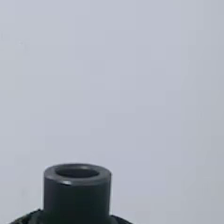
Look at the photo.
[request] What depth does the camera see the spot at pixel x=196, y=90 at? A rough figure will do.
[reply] 38 centimeters
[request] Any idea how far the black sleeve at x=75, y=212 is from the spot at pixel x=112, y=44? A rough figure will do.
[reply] 29 centimeters
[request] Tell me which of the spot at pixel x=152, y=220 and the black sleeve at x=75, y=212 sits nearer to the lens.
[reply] the black sleeve at x=75, y=212
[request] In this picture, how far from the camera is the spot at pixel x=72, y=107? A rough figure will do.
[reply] 41 centimeters
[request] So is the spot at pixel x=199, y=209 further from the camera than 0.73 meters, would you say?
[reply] no
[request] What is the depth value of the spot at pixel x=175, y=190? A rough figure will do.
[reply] 41 centimeters
